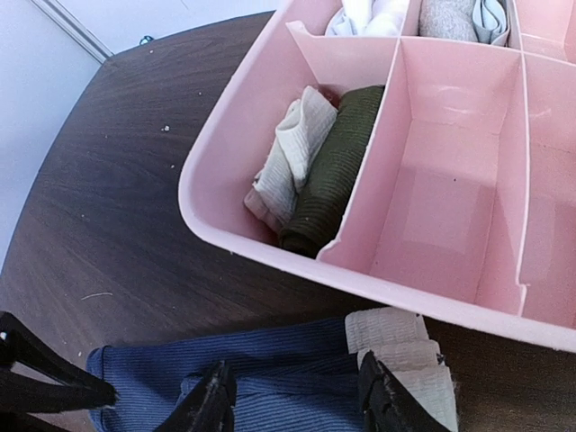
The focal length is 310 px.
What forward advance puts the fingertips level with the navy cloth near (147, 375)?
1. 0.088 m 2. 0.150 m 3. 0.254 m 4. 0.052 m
4
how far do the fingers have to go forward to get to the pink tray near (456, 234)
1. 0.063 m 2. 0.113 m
1
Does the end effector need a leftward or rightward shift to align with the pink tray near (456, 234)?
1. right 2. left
1
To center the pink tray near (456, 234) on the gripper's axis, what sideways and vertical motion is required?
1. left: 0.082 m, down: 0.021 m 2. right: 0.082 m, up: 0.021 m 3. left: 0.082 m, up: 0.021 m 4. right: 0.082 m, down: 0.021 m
2
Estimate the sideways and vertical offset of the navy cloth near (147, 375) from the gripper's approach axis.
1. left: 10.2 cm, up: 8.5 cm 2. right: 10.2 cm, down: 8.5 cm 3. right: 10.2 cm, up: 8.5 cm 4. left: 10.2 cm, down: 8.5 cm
4
